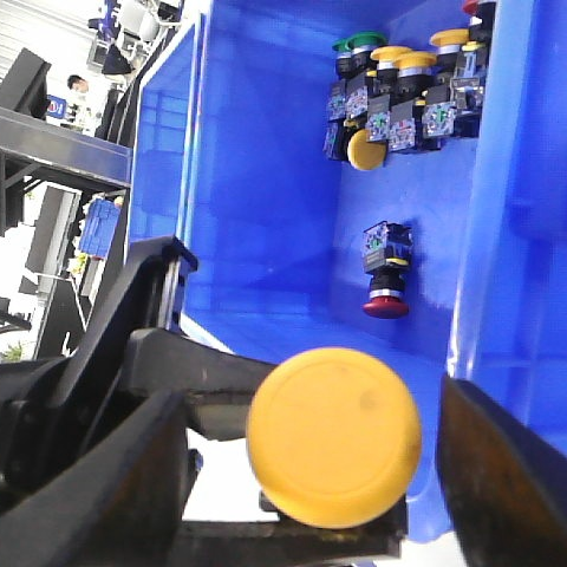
the dark red button seen at (x=384, y=285) left-right relation to gripper	right
claw tip to the yellow cap seen at (x=333, y=434) distance	1.6 centimetres
the dark red button seen at (x=384, y=285) along-axis offset from the jaw tips	37.7 centimetres
